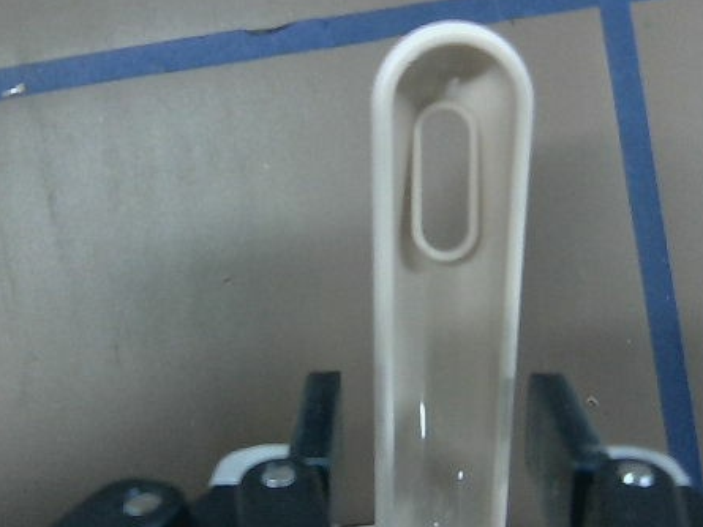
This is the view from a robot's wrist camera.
| the point at (x=163, y=220) observed depth | 24.0 cm. |
| the point at (x=127, y=330) observed depth | 24.1 cm. |
| the point at (x=564, y=261) observed depth | 23.4 cm. |
